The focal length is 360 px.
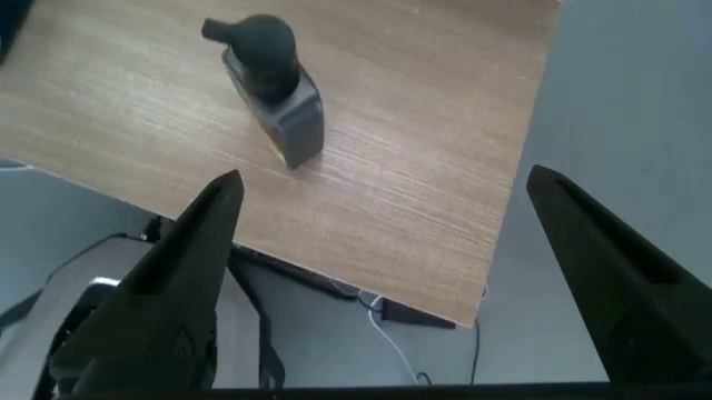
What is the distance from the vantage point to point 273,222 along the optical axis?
0.30 m

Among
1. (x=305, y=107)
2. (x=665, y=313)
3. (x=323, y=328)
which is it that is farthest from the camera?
(x=323, y=328)

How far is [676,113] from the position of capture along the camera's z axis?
1.17 metres

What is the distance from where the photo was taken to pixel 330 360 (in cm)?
98.3

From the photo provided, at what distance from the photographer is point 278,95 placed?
19.1 cm

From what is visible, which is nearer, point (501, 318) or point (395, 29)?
point (395, 29)

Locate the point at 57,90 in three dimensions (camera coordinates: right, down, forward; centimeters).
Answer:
(-24.5, -9.1, 29.8)

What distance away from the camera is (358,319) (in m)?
1.01

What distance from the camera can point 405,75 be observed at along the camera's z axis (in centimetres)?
33.6

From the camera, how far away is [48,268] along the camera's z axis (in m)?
0.91

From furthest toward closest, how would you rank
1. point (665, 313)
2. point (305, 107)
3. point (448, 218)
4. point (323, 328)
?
1. point (323, 328)
2. point (448, 218)
3. point (305, 107)
4. point (665, 313)

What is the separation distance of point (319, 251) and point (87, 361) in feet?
0.78

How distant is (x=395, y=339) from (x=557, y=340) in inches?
18.72

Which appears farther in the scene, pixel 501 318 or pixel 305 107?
pixel 501 318

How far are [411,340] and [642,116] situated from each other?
1.03 meters

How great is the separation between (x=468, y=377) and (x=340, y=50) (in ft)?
3.23

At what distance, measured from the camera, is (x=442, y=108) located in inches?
13.16

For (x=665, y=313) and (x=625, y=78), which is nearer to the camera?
(x=665, y=313)

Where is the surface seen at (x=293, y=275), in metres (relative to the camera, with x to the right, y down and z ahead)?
(-0.167, 0.212, 1.023)

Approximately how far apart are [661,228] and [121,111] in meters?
1.39

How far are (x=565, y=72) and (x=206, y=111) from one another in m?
1.22

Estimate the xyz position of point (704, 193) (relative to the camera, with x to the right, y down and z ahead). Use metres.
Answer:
(1.110, -0.020, 1.125)

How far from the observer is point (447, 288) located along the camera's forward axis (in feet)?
1.00
